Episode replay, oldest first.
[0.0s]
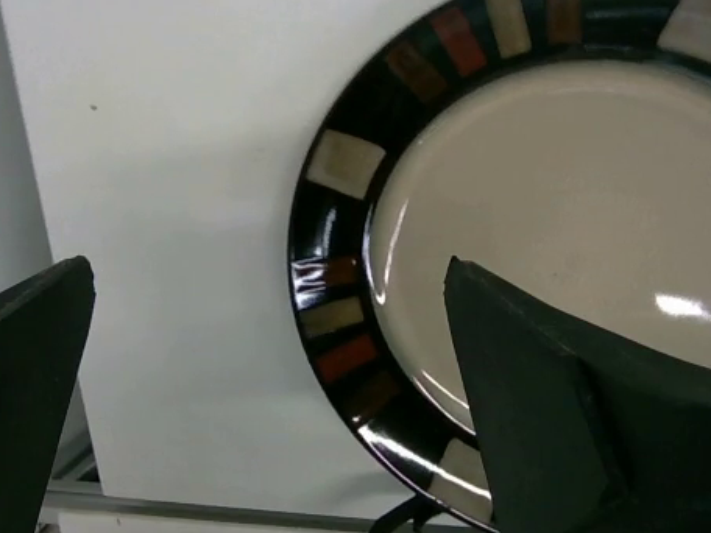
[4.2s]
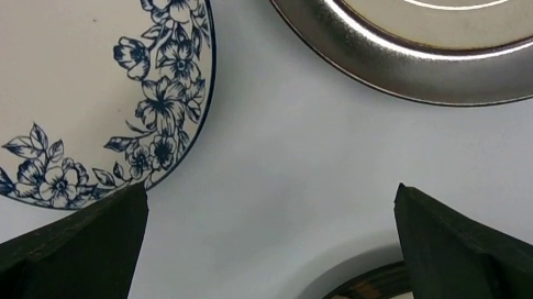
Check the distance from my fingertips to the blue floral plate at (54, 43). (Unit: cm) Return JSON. {"estimate_cm": 17.9}
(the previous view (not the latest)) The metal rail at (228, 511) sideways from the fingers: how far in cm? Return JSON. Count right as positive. {"right_cm": -2.8}
